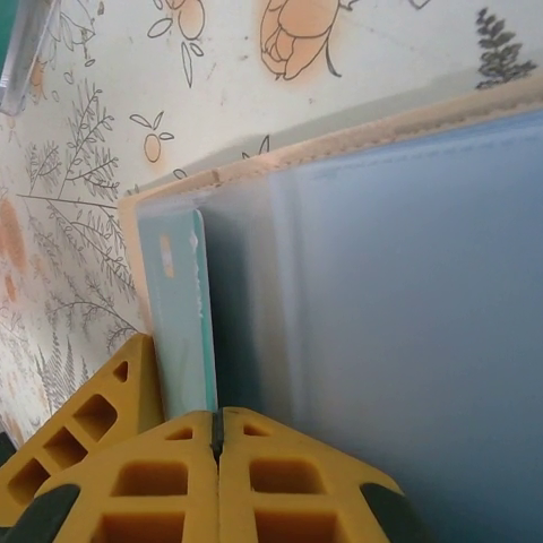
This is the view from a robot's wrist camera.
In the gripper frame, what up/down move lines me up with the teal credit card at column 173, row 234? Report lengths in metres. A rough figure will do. Up 0.03 m.
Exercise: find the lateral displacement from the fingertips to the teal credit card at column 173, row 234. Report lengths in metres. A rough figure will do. Left 0.01 m.
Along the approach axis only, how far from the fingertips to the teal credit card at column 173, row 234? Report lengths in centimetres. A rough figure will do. 4 cm.
